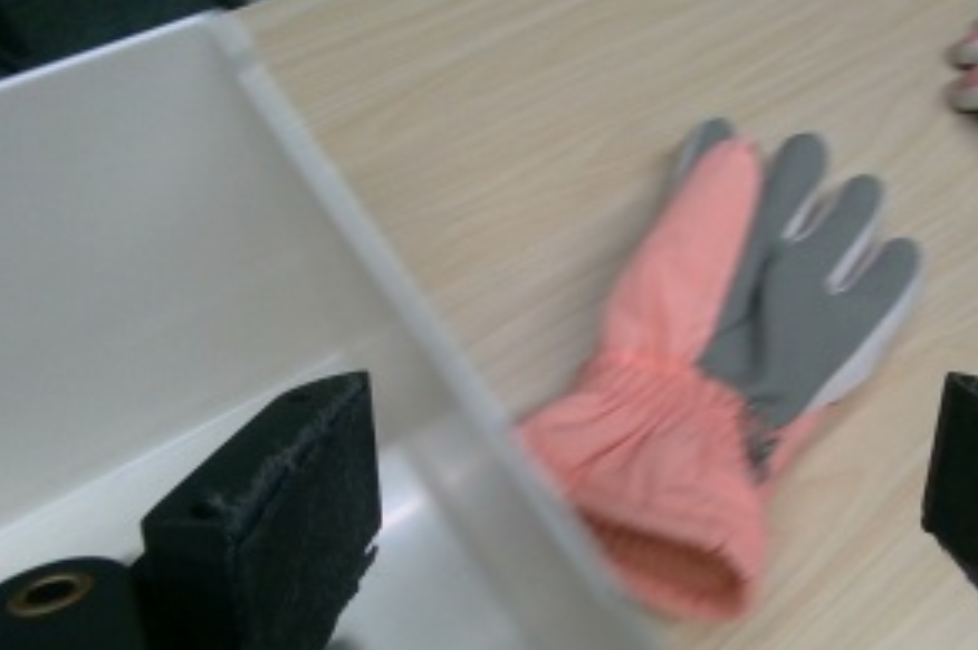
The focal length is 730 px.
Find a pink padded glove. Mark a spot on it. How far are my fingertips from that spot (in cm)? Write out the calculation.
Where the fingertips would meet: at (651, 417), depth ≈ 11.4 cm
Pink padded glove: at (758, 303), depth ≈ 27.6 cm
Ahead = object depth - fingertip depth = 27.6 - 11.4 = 16.2 cm
Right of the fingertips ≈ 5.4 cm
Down from the fingertips ≈ -3.2 cm
Total distance = √(ahead² + right² + down²) = √(16.2² + 5.4² + (-3.2)²) = 17.4 cm
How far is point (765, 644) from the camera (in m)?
0.253
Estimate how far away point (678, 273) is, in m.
0.262
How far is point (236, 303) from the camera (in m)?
0.229
